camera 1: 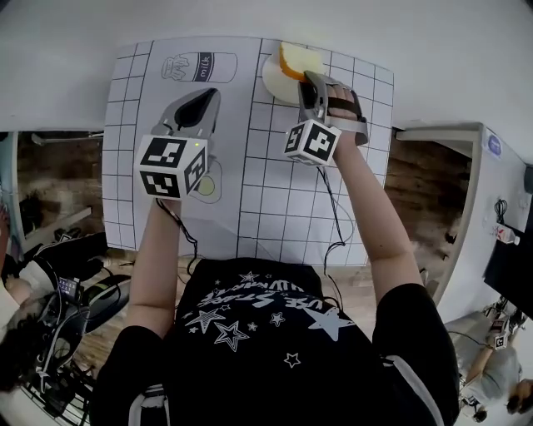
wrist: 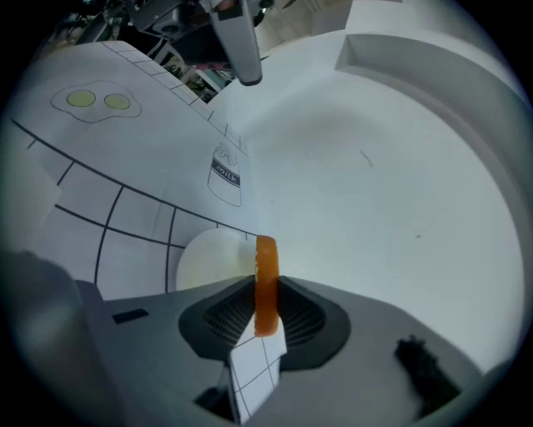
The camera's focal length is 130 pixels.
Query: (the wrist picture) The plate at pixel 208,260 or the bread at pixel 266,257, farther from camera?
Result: plate
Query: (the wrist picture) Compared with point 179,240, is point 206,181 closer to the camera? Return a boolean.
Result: False
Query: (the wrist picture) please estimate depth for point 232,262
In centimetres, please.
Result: 18.4
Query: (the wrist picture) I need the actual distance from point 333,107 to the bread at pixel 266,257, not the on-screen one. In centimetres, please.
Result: 46.4
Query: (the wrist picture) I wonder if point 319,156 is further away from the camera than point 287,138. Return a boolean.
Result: False
